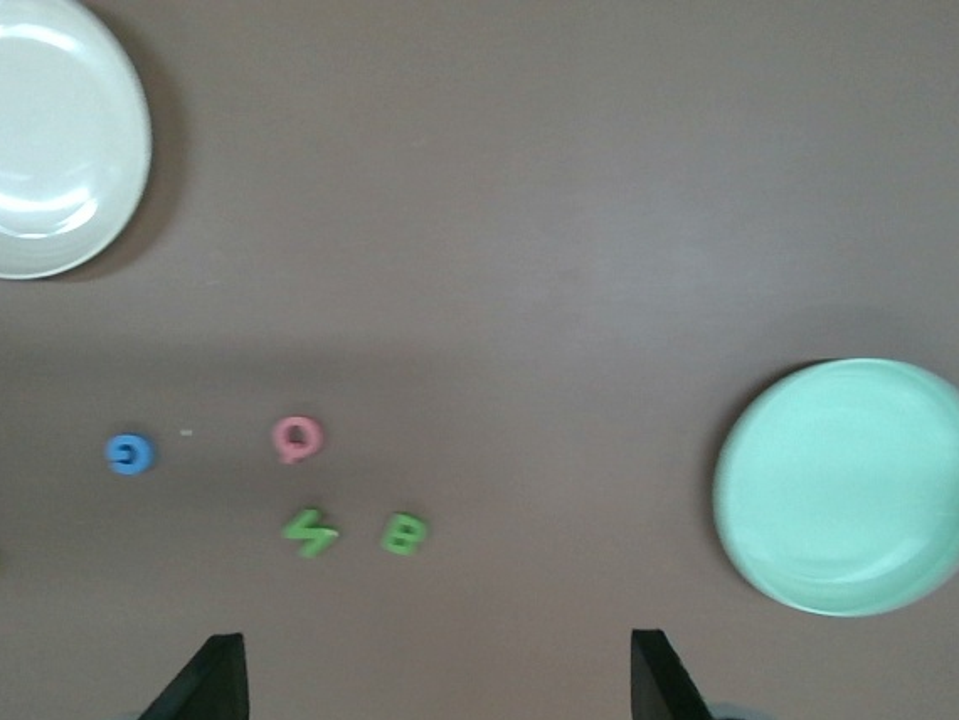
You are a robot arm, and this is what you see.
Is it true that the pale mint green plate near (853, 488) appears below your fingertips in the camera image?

No.

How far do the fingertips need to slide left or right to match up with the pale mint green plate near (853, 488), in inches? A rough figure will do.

Probably 12 in to the right.

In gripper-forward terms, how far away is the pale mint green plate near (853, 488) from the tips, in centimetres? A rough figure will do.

Around 33 cm forward.

